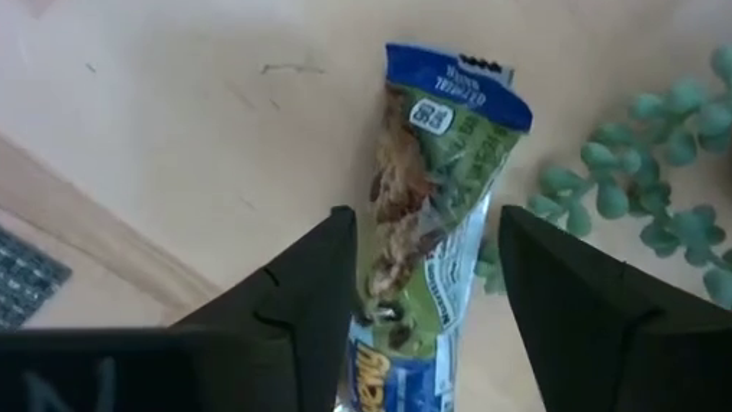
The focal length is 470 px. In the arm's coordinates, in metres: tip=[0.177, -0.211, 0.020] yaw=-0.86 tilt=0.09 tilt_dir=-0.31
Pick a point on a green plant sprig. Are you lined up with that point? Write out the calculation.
Green plant sprig: at (657, 206)
Going straight down, the gripper lands at: (434, 217)
Offset right in the picture: about 0.067 m
Offset up in the picture: about -0.005 m, ignoring height (the point only appears above the landing spot because of the viewpoint)
Picture right, in the arm's axes = (cos(yaw), sin(yaw)) = (cos(-0.86), sin(-0.86)) = (0.652, -0.758)
Picture up, in the arm's axes = (-sin(yaw), cos(yaw)) = (0.758, 0.652)
Move = offset right * picture right + offset up * picture up = 0.067 * (0.652, -0.758) + (-0.005) * (0.758, 0.652) = (0.040, -0.054) m
New position = tip + move = (0.177, -0.211) + (0.040, -0.054) = (0.217, -0.265) m
Length of the move = sqrt(0.040^2 + (-0.054)^2) = 0.067 m
Lined up (within 0.02 m)? 0.067 >= 0.02, so no
